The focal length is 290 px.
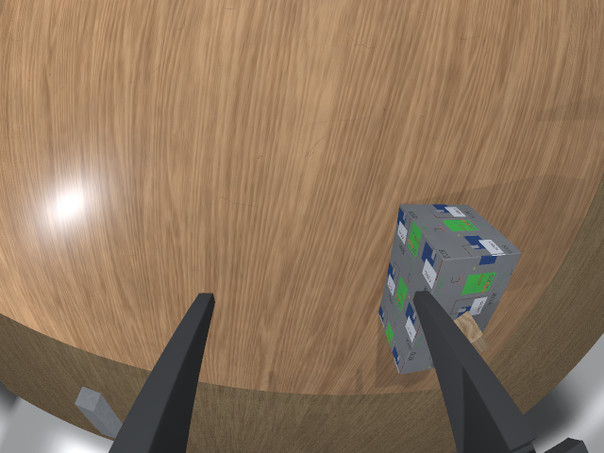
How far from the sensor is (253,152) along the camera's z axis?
0.817ft

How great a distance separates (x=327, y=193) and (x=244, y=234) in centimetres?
9.4

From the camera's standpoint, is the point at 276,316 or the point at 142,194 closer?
the point at 142,194

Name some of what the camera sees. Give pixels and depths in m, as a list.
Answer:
- box [444,268]: 0.196 m
- cube [472,331]: 0.204 m

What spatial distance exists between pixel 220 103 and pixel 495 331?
544 mm

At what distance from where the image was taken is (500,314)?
1.261 ft

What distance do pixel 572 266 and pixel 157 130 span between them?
8.111ft

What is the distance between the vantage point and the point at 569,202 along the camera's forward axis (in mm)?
288

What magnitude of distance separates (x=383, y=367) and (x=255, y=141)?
0.398m

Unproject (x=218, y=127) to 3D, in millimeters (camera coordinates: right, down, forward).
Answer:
(-74, -88, 236)

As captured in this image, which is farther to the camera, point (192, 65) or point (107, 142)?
point (107, 142)

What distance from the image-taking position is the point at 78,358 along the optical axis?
165.6cm

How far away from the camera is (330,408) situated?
1964 millimetres

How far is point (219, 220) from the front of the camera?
28.0 cm

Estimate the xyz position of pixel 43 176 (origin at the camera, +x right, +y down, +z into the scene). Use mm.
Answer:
(-309, -60, 239)

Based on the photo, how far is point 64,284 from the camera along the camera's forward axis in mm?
317

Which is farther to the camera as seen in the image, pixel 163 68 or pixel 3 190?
pixel 3 190

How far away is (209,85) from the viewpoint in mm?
217
